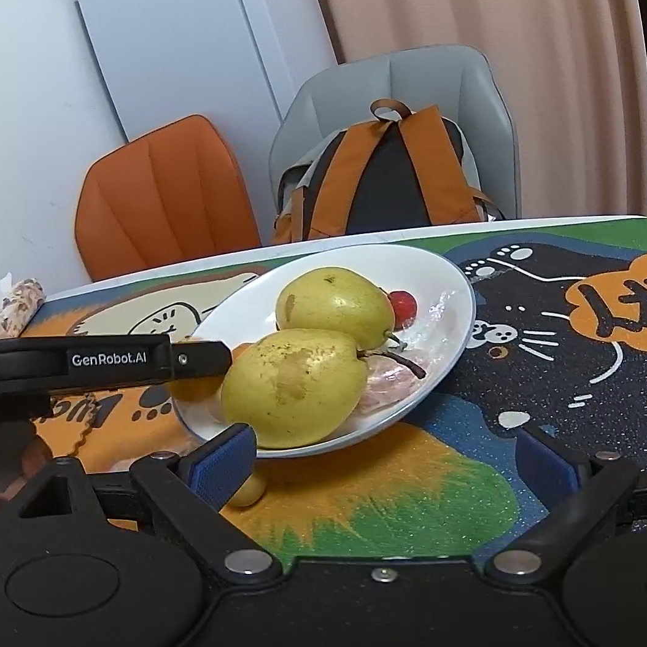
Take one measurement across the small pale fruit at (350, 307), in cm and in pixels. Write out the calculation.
Actual size ≈ 7.4 cm
Edge pixels: (282, 290), (394, 319)
Size in the image = √((394 − 282)² + (319 − 290)²) = 116 px
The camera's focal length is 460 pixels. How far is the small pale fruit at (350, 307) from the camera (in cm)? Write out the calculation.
Distance = focal length × actual size ÷ size in the image = 460 × 7.4 ÷ 116 = 29.3 cm
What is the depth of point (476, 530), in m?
0.195
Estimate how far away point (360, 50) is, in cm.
127.9
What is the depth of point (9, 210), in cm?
76.5
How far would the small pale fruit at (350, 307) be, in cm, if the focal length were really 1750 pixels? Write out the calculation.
Distance = focal length × actual size ÷ size in the image = 1750 × 7.4 ÷ 116 = 111.6 cm
